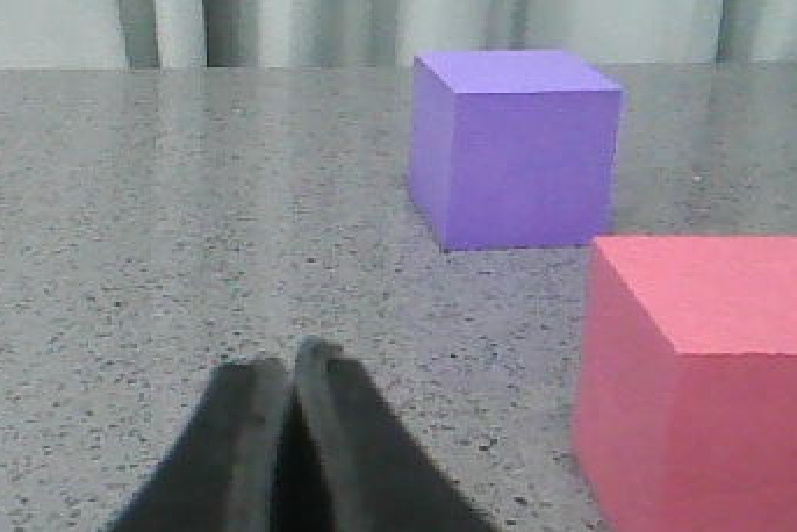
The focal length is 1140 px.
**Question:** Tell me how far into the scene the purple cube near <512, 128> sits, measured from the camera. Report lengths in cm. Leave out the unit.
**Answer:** 39.9

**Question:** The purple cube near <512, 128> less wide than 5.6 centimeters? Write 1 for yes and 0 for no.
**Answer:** 0

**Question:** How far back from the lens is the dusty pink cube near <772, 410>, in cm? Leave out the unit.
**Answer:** 22.6

